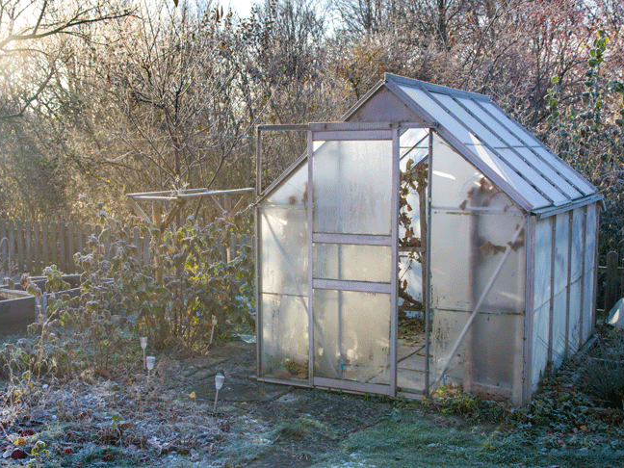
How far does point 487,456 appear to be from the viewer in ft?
14.7

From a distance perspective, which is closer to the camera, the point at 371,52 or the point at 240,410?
the point at 240,410

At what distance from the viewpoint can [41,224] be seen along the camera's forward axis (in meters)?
11.7

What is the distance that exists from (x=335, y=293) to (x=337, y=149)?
4.48ft

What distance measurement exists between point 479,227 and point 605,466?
2.06 metres

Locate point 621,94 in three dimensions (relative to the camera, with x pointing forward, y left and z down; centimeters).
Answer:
(977, -496, -223)

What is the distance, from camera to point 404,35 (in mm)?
16121

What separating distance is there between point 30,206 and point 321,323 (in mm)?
10416

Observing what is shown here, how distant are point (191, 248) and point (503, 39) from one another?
1012cm

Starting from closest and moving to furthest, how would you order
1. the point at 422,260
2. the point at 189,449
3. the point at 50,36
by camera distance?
the point at 189,449 → the point at 422,260 → the point at 50,36

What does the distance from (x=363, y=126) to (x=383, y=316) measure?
1.77 meters

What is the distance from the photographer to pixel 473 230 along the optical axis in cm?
533

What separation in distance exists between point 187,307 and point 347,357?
219 centimetres

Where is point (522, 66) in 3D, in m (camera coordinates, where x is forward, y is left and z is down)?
(13.83, -4.78, -3.79)

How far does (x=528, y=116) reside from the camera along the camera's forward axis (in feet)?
40.2

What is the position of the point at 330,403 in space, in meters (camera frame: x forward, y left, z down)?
(5.65, -0.17, 1.57)

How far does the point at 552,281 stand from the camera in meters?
5.90

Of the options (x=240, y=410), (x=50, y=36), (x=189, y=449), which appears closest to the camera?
(x=189, y=449)

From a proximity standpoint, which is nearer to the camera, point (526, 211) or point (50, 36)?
point (526, 211)

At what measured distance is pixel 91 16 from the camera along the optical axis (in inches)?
452

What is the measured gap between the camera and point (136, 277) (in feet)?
21.7

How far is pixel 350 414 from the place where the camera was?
5380 millimetres
